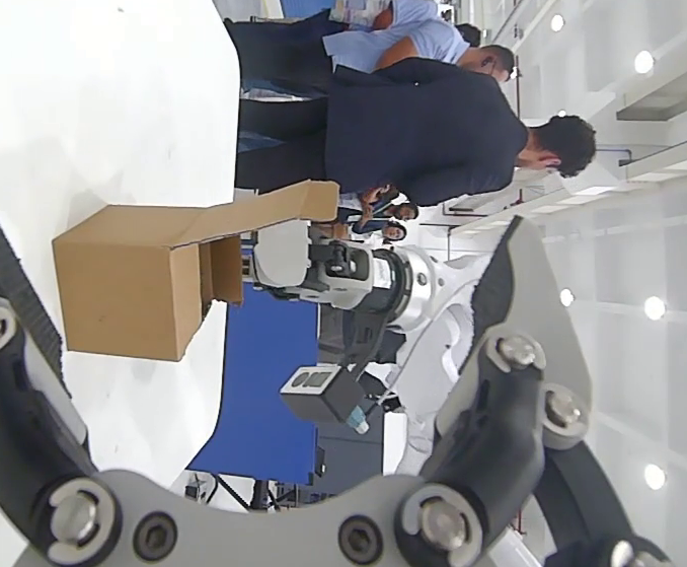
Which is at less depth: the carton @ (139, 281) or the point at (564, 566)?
the point at (564, 566)
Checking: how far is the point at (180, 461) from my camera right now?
58.8 cm
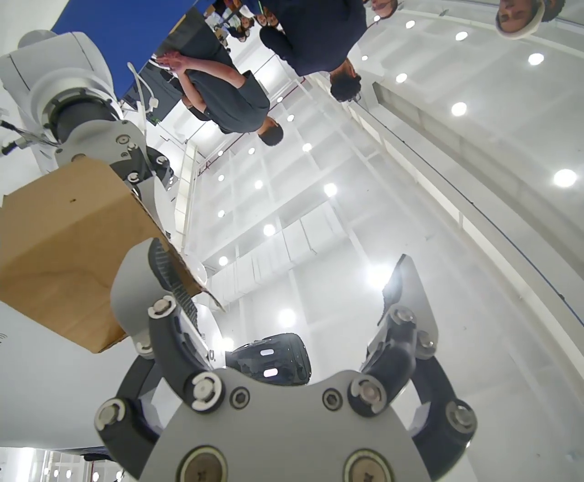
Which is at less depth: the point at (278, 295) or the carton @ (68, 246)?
the carton @ (68, 246)
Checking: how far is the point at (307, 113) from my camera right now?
667.9 cm
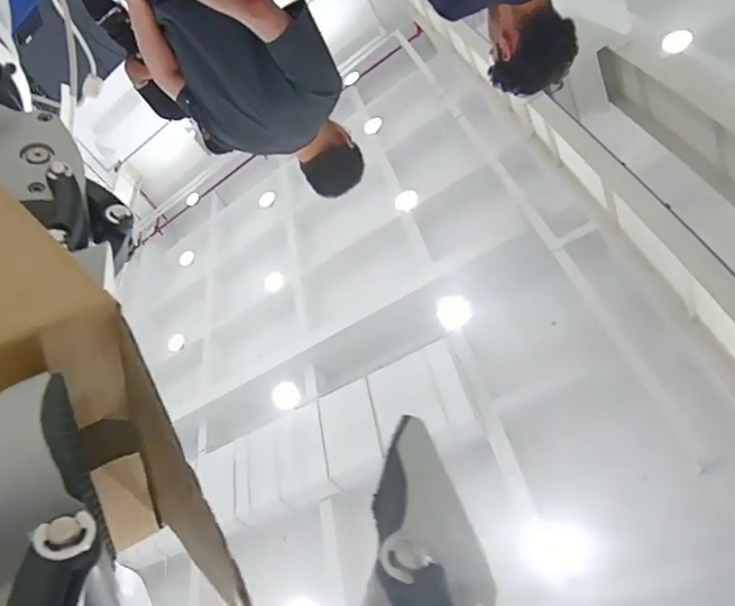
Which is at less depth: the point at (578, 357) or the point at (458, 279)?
the point at (578, 357)
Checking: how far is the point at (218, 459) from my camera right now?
613.2 cm
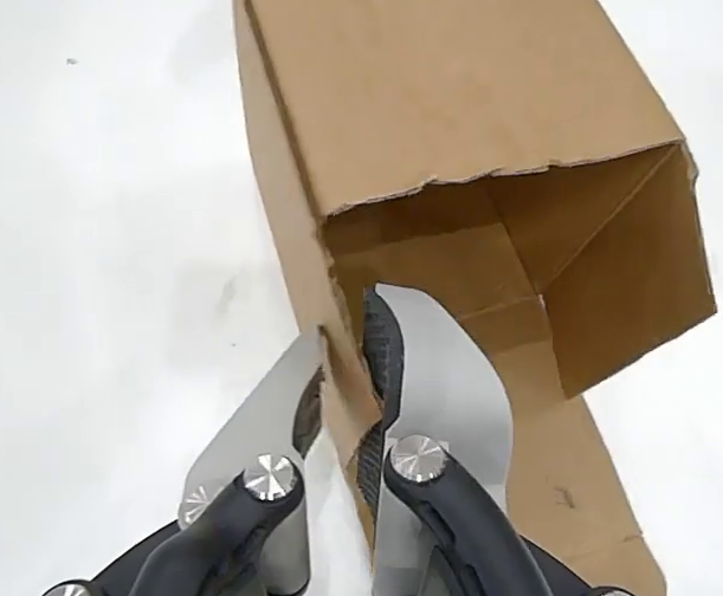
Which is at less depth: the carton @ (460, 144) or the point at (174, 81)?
the carton @ (460, 144)
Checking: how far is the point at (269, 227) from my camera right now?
19.6 cm
